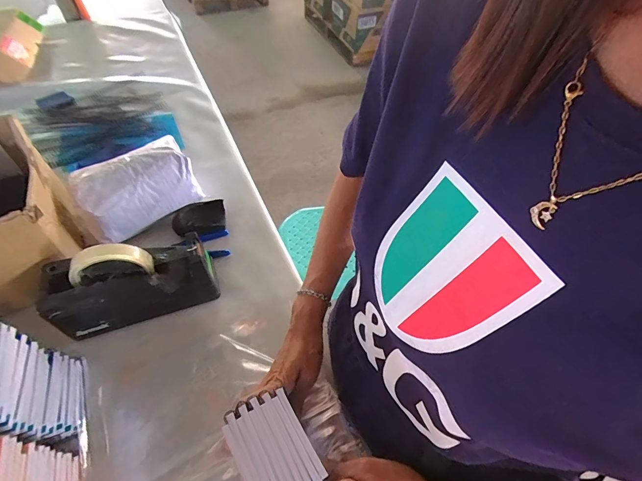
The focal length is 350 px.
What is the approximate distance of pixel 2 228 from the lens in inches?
15.46

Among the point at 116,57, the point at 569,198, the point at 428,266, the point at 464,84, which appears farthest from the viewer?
the point at 116,57

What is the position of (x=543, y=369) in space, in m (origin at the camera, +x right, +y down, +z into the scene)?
(0.118, 0.068, 0.184)

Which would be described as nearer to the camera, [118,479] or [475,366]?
[475,366]

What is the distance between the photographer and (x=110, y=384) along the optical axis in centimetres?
44.7

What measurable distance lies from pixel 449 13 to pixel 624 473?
26.7 cm

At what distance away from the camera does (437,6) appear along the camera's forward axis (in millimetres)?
206

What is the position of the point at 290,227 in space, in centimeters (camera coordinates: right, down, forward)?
(-8.1, -3.6, 92.7)

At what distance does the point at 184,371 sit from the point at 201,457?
10.6 centimetres

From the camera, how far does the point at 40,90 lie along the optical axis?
0.818 m

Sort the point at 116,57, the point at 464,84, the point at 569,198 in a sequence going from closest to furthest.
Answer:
1. the point at 569,198
2. the point at 464,84
3. the point at 116,57

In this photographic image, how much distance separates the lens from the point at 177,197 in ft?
1.879

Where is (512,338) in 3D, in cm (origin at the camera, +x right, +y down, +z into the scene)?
(10.7, 5.5, 19.3)

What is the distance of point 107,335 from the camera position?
476mm

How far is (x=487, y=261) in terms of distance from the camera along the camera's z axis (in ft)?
0.673

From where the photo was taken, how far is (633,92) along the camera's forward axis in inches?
5.44

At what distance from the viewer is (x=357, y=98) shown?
7.158 ft

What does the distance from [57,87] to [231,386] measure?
33.07 inches

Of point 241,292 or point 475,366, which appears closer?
point 475,366

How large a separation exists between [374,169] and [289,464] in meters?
0.257

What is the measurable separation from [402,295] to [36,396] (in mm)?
396

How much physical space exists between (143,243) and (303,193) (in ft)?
3.963

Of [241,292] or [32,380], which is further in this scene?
[241,292]
